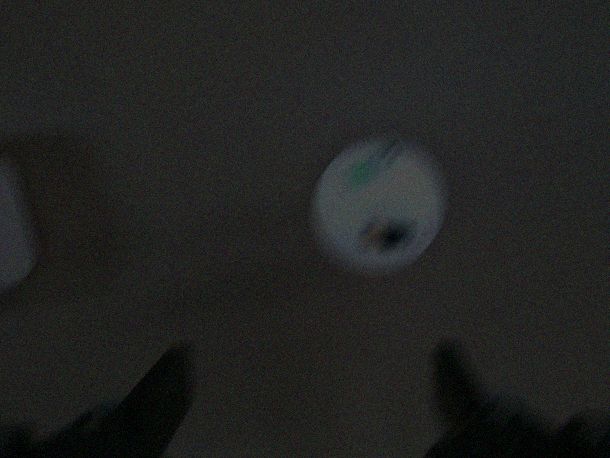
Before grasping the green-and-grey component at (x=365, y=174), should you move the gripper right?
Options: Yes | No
Yes
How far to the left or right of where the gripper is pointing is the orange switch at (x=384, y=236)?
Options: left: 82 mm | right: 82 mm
right: 82 mm
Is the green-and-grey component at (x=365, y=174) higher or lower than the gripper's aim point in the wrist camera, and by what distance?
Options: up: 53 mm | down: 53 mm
up: 53 mm
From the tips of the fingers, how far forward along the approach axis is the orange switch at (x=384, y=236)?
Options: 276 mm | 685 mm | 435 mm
435 mm
